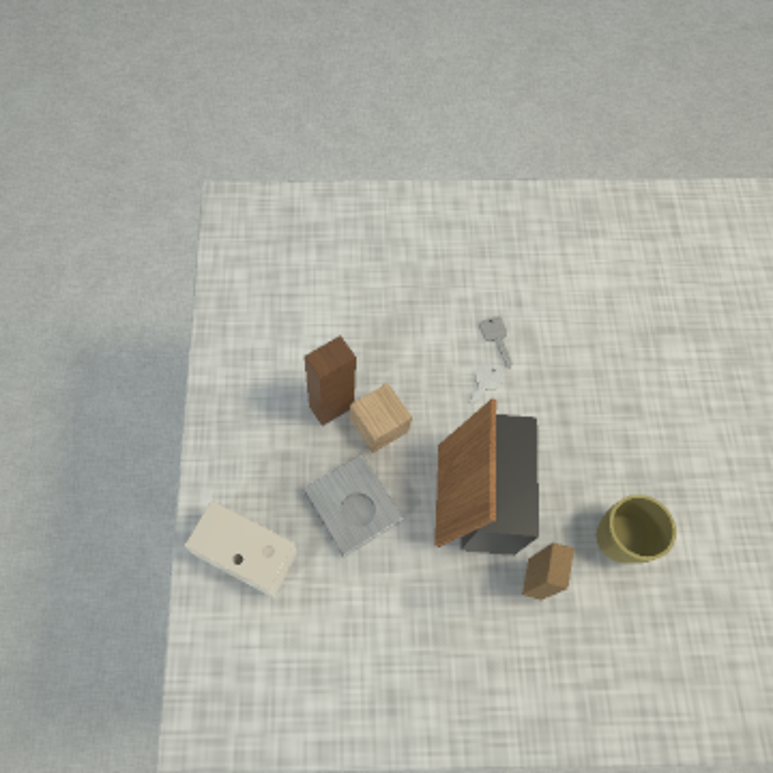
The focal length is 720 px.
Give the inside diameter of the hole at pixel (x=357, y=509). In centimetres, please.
2.9
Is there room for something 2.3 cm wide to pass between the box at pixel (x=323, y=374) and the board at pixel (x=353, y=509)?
yes
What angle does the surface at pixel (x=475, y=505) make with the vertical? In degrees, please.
12
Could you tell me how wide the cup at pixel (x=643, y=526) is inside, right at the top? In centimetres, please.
4.5
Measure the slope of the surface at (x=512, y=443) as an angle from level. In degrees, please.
0
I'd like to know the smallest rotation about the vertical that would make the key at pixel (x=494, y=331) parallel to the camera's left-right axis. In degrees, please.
72
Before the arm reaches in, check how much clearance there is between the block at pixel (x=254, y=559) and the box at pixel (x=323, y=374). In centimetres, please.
10.7
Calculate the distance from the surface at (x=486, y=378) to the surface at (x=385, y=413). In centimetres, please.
11.0
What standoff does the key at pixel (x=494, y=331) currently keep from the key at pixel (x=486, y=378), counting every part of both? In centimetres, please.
0.7
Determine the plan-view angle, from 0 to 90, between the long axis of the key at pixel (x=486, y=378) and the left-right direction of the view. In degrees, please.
56
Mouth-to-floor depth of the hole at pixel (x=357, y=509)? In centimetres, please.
0.9
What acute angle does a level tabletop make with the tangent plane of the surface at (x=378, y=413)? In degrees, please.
0
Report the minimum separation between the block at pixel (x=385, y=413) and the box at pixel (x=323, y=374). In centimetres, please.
0.7
